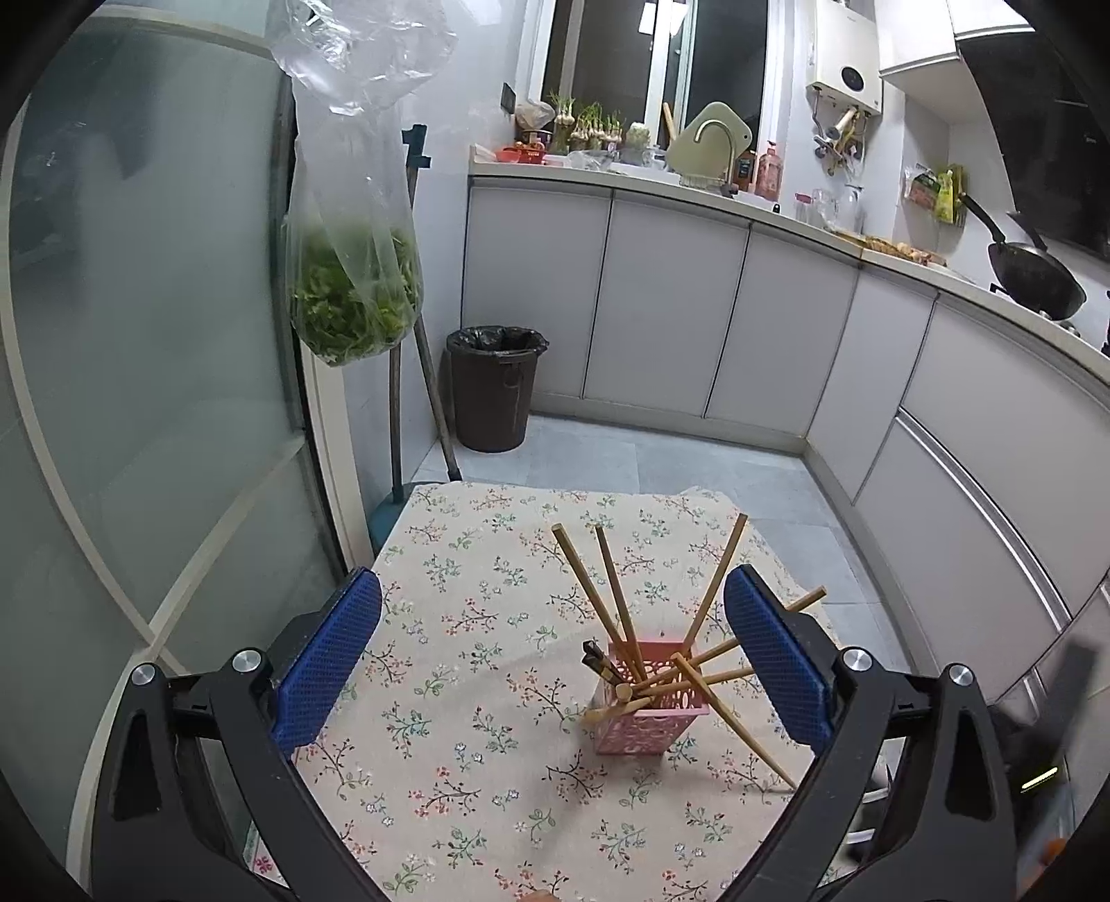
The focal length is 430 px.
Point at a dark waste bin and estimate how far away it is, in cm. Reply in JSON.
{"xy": [491, 358], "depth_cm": 102.7}
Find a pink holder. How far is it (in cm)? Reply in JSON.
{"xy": [649, 730], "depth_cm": 29.2}
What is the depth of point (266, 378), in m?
0.31
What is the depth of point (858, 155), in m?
1.14
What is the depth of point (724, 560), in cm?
32.9
